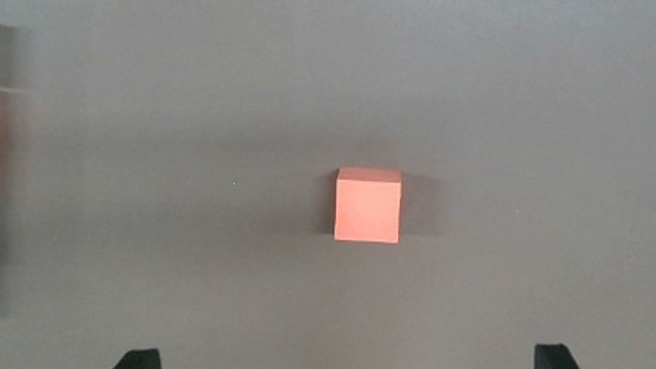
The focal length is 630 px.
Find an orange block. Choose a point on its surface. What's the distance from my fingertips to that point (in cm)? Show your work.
Where the fingertips would meet: pixel (349, 358), depth ~ 16.4 cm
Orange block: pixel (366, 191), depth ~ 60.4 cm
Forward = object depth - fingertip depth = 60.4 - 16.4 = 44.0 cm
Right of the fingertips ~ -1.2 cm
Down from the fingertips ~ 0.1 cm
Straight-line distance = sqrt(forward**2 + right**2 + down**2) = sqrt(44.0**2 + (-1.2)**2 + 0.1**2) = 44.0 cm
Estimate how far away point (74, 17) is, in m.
0.632
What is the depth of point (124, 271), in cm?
67.4
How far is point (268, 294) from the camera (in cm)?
67.9
